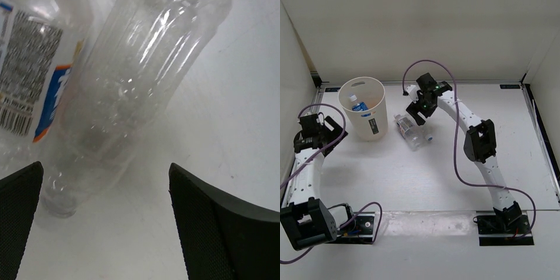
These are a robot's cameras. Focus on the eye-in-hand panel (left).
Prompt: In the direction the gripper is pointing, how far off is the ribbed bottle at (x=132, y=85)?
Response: About 76 mm, forward only.

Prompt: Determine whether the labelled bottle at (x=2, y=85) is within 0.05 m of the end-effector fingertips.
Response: no

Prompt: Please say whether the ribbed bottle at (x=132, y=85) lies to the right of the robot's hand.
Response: yes

